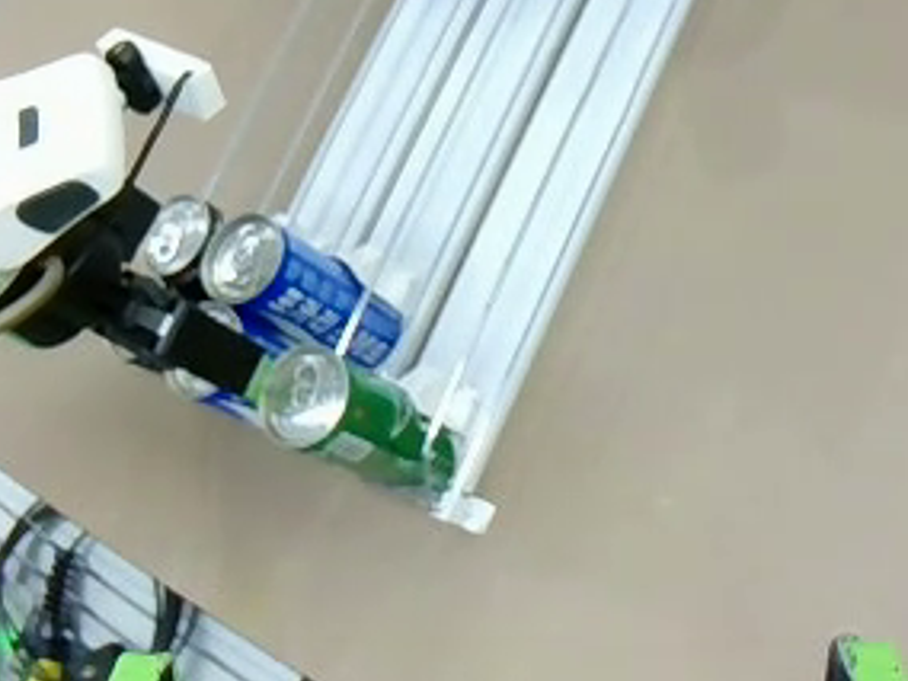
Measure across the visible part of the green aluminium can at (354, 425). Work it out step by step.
Actual span: about 4.6 cm
Edge pixels: (338, 459), (379, 376)
Apparent span = sqrt((379 - 338)^2 + (459 - 376)^2) = 93 px
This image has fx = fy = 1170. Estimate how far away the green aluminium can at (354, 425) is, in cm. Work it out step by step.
Distance from the camera = focal length * actual span / apparent span = 1170 * 4.6 / 93 = 57.9 cm
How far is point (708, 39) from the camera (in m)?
0.696
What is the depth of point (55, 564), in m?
0.938
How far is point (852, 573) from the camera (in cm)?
56.3
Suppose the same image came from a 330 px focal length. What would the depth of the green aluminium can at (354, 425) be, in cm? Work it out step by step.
Distance from the camera = focal length * actual span / apparent span = 330 * 4.6 / 93 = 16.3 cm
